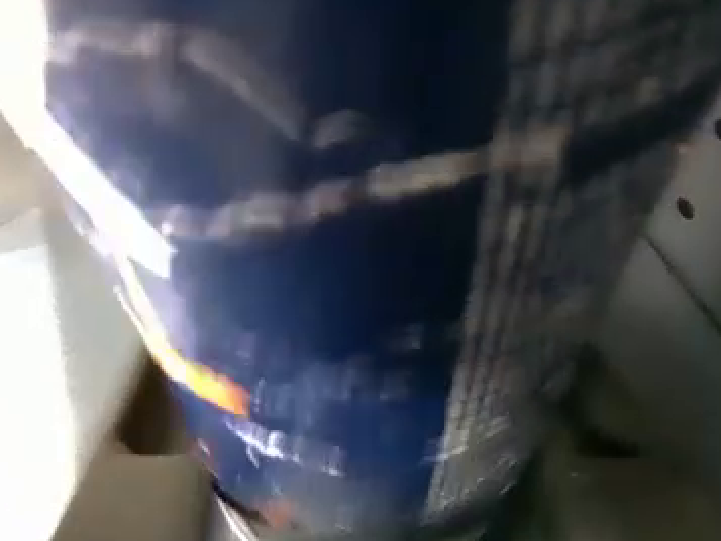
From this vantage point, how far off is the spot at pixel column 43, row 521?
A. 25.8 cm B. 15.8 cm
B

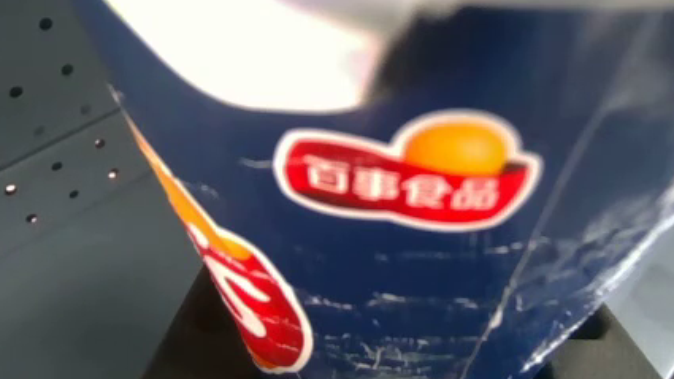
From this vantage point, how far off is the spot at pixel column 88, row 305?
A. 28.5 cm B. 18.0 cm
A

